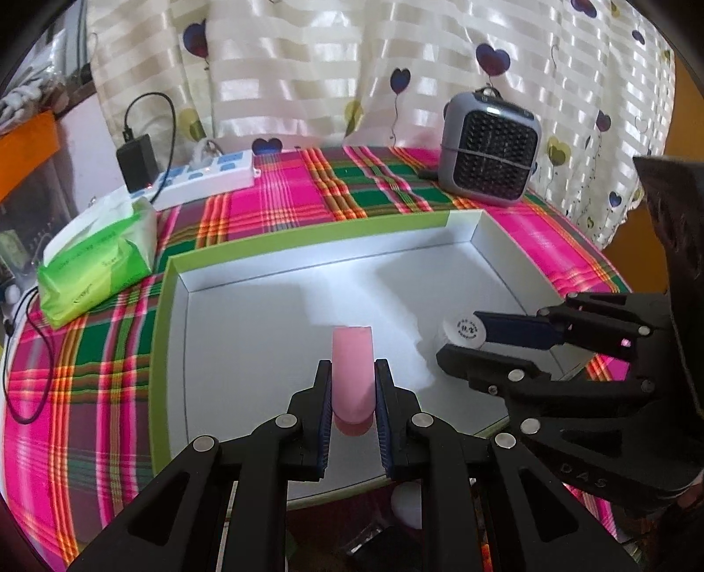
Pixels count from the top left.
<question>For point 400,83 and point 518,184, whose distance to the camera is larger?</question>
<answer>Point 400,83</answer>
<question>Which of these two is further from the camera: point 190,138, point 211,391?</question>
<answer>Point 190,138</answer>
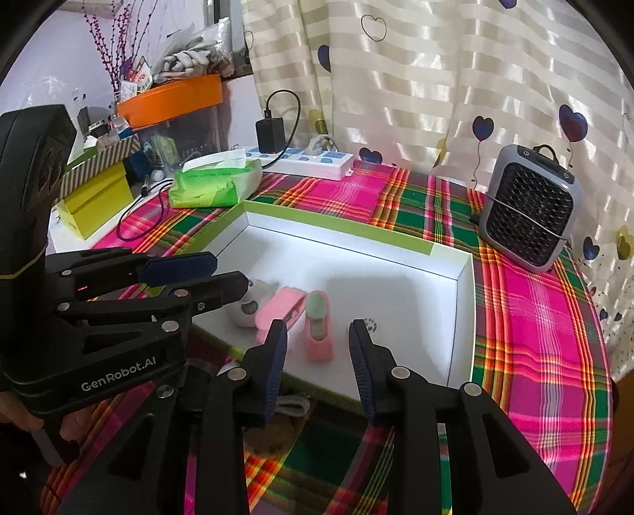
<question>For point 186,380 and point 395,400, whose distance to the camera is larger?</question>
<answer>Point 186,380</answer>
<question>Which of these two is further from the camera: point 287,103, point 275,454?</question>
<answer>Point 287,103</answer>
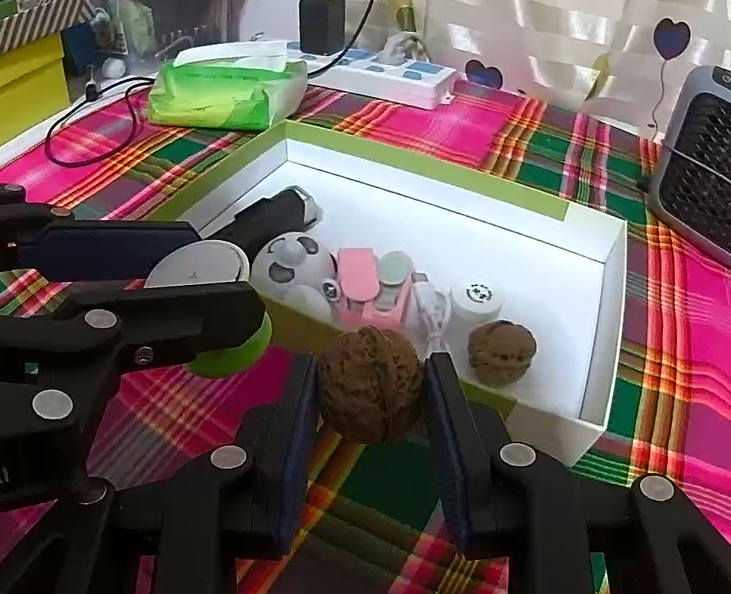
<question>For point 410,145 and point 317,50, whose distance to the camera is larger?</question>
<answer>Point 317,50</answer>
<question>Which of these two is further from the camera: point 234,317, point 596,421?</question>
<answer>Point 596,421</answer>
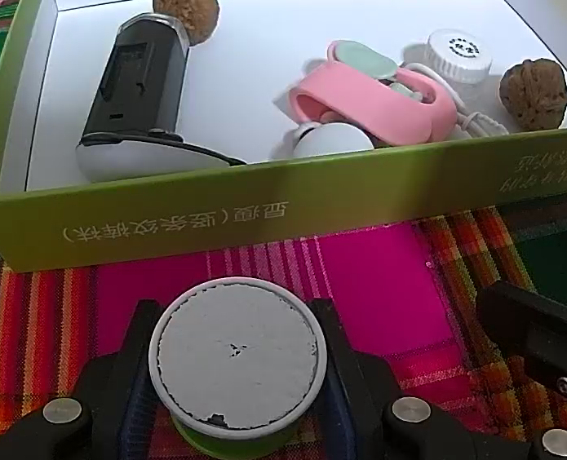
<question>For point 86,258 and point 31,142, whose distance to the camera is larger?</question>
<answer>Point 31,142</answer>
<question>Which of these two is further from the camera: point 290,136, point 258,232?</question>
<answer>Point 290,136</answer>
